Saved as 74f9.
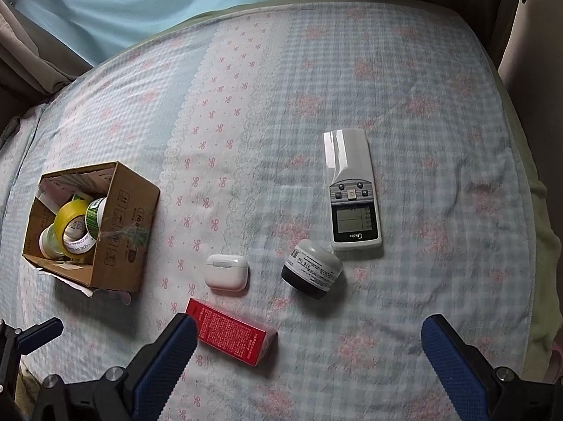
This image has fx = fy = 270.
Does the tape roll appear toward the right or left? Left
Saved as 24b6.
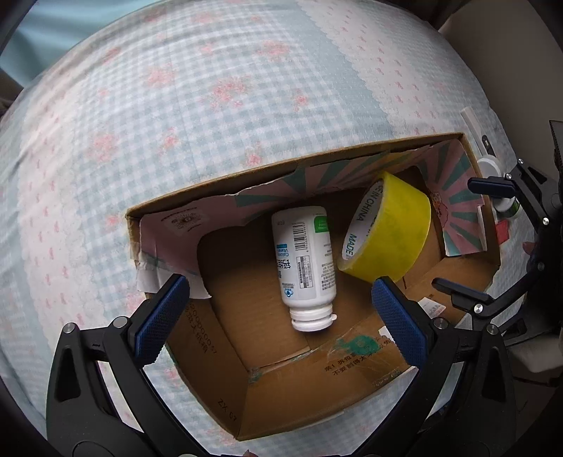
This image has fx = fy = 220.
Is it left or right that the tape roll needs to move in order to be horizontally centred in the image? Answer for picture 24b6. Left
